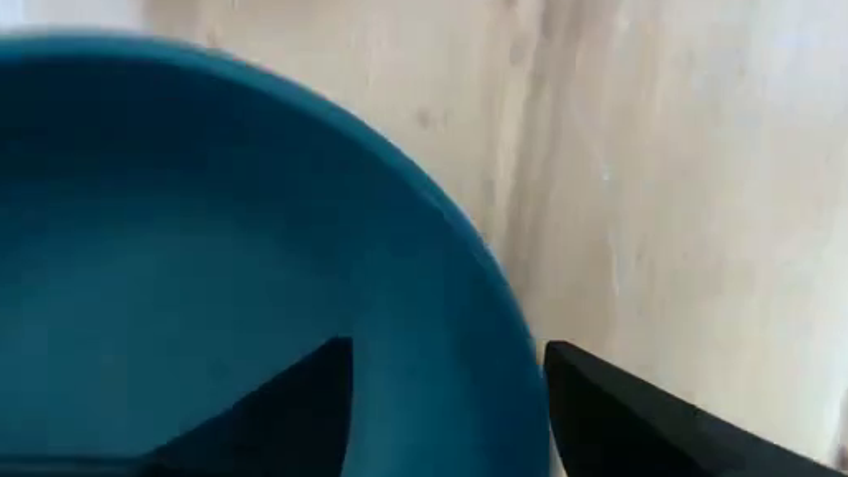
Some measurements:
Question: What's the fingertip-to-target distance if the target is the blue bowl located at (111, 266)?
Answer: 8.3 cm.

